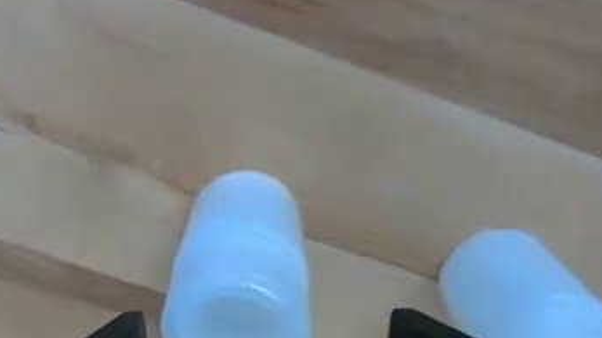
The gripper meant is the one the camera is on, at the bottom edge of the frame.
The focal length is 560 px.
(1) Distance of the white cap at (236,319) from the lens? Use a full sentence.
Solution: The white cap at (236,319) lies at roughly 11.6 cm from the camera.
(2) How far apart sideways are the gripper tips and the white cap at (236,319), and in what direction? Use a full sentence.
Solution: Centering the tool tip on the white cap at (236,319) calls for a sideways translation of 0.8 cm to the left.
